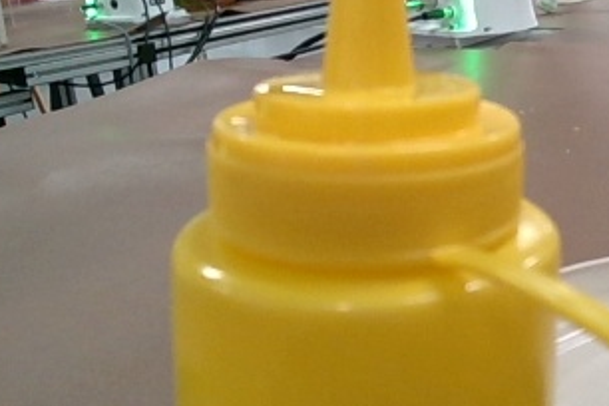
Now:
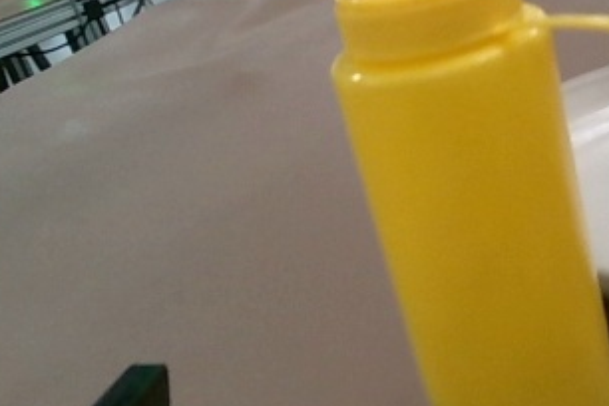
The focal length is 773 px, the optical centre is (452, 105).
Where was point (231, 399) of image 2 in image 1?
out of view
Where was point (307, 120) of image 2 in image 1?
hidden
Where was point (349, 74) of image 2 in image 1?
moved
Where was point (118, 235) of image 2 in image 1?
[31, 327]
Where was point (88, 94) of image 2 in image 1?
[89, 144]
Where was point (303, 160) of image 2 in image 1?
hidden
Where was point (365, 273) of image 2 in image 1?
out of view
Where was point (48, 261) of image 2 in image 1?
out of view
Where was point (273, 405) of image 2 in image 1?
out of view
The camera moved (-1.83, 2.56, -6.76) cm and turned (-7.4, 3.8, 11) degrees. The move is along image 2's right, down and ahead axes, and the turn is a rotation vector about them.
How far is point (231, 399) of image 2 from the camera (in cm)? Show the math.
Match in image 1: out of view, so can't triangulate
Estimated depth ≈ 28.4 cm
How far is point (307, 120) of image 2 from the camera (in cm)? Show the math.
Match in image 1: hidden, so can't triangulate
Estimated depth ≈ 53.6 cm
